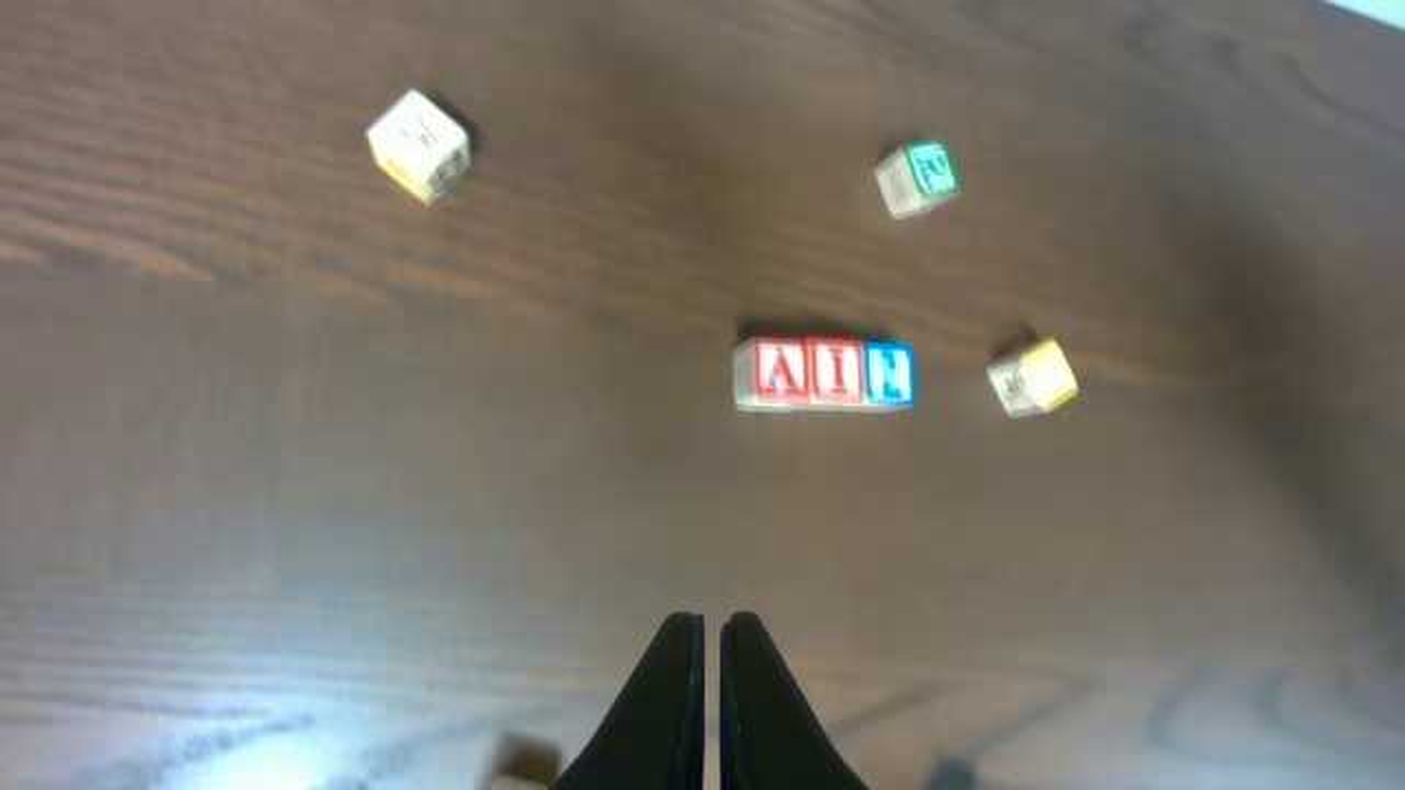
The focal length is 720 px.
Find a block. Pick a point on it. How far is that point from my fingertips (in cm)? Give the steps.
Where the fingertips would meet: at (700, 648), depth ≈ 9.5 cm
Block: at (418, 139), depth ≈ 31.2 cm
Forward = object depth - fingertip depth = 31.2 - 9.5 = 21.7 cm
Right of the fingertips ≈ -12.7 cm
Down from the fingertips ≈ -14.7 cm
Distance = √(forward² + right² + down²) = √(21.7² + (-12.7)² + (-14.7)²) = 29.1 cm
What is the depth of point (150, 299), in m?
0.298
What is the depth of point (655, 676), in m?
0.073
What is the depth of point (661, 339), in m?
0.367
